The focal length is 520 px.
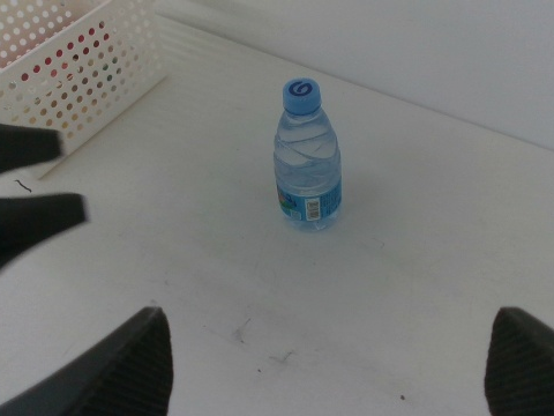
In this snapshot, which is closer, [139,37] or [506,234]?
[506,234]

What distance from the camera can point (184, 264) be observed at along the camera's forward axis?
541mm

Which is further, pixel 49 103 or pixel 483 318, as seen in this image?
pixel 49 103

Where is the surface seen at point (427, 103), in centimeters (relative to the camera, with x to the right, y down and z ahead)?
(19.5, -13.5, 66.8)

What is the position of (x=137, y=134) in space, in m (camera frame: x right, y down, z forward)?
(-0.175, -0.092, 0.668)

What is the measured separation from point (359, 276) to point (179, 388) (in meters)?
0.198

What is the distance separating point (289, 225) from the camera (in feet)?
1.829

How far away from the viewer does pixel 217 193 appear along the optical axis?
23.40 inches

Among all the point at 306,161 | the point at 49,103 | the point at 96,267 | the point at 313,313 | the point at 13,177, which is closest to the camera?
the point at 306,161

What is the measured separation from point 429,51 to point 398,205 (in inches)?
7.51

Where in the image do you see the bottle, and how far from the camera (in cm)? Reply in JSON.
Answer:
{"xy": [307, 156], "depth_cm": 45.7}

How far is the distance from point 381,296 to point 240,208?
18.2cm

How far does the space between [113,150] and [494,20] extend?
45.8 cm

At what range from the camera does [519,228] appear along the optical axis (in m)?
0.528

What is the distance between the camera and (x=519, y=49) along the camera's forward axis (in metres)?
0.539

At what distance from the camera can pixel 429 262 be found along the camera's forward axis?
0.519 meters

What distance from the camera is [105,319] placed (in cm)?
51.1

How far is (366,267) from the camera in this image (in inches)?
20.65

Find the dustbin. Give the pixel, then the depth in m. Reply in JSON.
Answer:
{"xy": [105, 52], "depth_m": 0.617}
